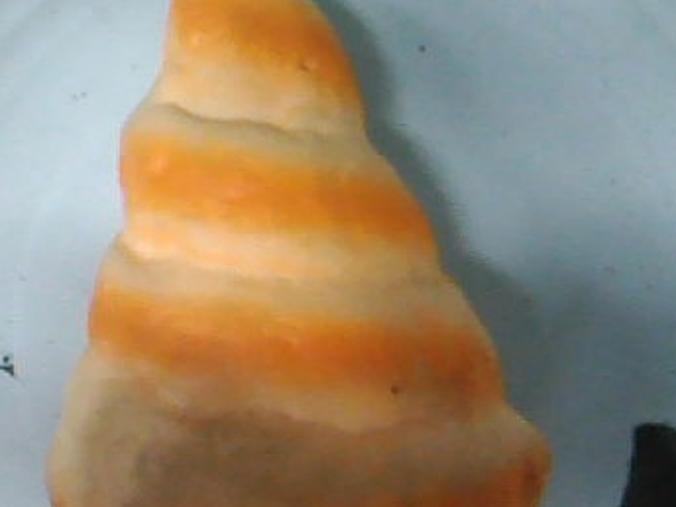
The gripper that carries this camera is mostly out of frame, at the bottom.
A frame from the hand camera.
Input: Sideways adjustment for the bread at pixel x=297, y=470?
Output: 0.4cm to the left
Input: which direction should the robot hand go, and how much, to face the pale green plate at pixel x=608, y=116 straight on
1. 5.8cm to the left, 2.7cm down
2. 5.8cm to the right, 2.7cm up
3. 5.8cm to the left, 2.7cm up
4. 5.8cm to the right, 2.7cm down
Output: 2.
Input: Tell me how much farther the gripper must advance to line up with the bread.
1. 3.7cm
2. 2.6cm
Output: 2.
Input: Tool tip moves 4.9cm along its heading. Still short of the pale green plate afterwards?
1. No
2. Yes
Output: 2.
